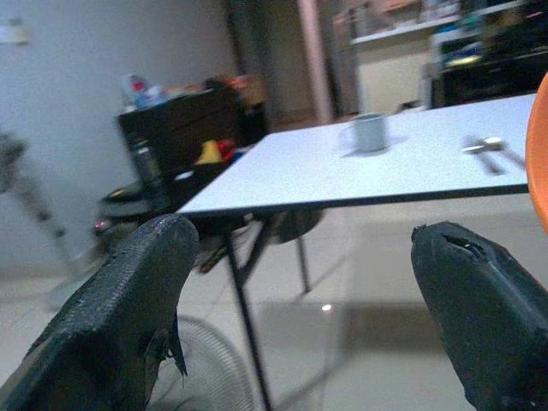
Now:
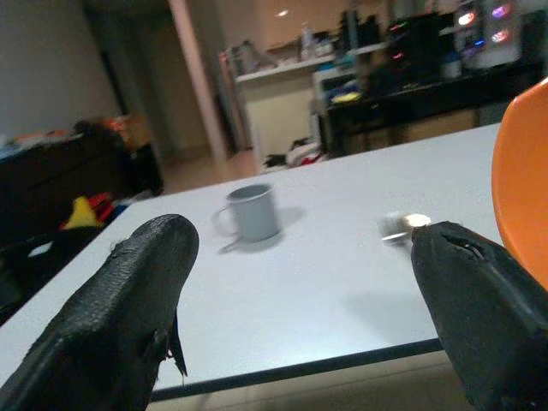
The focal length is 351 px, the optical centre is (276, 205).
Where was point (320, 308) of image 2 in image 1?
[415, 179]
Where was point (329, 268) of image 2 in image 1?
[424, 163]
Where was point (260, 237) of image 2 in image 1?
[373, 149]
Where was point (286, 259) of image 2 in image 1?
[393, 159]
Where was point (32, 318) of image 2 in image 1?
[219, 184]
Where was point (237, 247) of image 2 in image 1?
[355, 154]
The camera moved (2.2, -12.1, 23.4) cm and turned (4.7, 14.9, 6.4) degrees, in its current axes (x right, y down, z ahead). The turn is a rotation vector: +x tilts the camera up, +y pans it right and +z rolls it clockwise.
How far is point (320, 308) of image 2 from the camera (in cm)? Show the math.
In image 1: (415, 179)
Lens distortion: small
With the camera's turn undone = (415, 179) rotated by (-4.7, -14.9, -6.4) degrees = (315, 199)
Shift in y = 199 − 308 = -109 px
Pixels from centre = 199 − 205 = -6 px
Depth = (focal length × move down − pixels from centre × move ahead) ÷ shift = (351 × (-12.1) − (-6) × 23.4) ÷ (-109) = (-4247.1 − (-140.4)) ÷ (-109) = -4106.7 ÷ (-109) = 37.7 cm
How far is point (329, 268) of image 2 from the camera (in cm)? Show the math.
In image 1: (424, 163)
Lens distortion: small
With the camera's turn undone = (424, 163) rotated by (-4.7, -14.9, -6.4) degrees = (321, 184)
Shift in y = 184 − 268 = -84 px
Pixels from centre = 184 − 205 = -21 px
Depth = (focal length × move down − pixels from centre × move ahead) ÷ shift = (351 × (-12.1) − (-21) × 23.4) ÷ (-84) = (-4247.1 − (-491.4)) ÷ (-84) = -3755.7 ÷ (-84) = 44.7 cm
